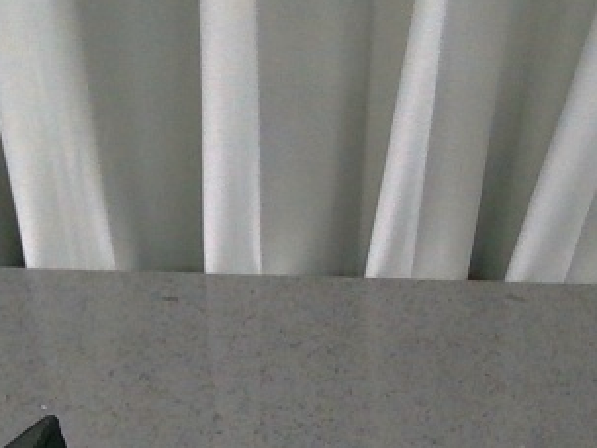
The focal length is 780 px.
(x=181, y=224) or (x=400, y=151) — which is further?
(x=181, y=224)

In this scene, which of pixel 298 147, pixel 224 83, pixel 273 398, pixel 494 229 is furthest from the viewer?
pixel 494 229

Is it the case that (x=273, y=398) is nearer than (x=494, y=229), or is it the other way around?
(x=273, y=398)

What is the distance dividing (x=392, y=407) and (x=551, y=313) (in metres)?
0.177

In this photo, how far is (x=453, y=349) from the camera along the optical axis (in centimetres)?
57.4

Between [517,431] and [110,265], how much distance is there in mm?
358

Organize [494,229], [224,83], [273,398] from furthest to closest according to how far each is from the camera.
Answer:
[494,229], [224,83], [273,398]

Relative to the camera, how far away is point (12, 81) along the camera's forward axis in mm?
580

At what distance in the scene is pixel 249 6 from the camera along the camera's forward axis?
53.6 centimetres

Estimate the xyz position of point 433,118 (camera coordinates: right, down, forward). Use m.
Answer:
(0.097, -0.075, 0.569)

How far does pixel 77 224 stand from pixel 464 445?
356 mm

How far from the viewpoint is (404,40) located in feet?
1.878

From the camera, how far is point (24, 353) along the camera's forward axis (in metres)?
0.562

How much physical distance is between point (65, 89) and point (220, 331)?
0.211 m

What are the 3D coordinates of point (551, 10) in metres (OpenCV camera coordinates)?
(0.183, -0.154, 0.574)

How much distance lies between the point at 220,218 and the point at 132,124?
3.98 inches

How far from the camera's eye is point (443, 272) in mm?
657

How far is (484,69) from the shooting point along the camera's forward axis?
554 mm

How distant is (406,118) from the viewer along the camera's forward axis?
0.572m

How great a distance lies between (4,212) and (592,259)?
19.77 inches

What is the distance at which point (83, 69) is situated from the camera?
57.4cm

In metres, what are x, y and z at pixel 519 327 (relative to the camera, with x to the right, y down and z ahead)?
(0.171, 0.080, 0.598)

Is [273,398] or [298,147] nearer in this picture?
[273,398]
